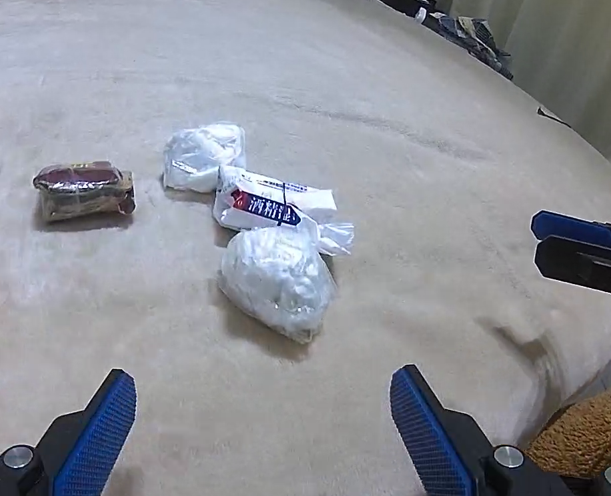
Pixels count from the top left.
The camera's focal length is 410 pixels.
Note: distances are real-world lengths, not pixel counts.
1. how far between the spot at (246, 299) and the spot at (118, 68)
0.299 m.
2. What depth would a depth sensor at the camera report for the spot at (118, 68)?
0.351 m.
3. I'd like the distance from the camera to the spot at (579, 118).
1.311 m.
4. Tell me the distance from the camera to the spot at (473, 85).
0.793 m.
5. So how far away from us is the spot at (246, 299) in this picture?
0.198 m.
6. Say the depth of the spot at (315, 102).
0.418 m.
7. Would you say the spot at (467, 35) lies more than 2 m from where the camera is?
No.
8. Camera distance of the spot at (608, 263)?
0.156 m.
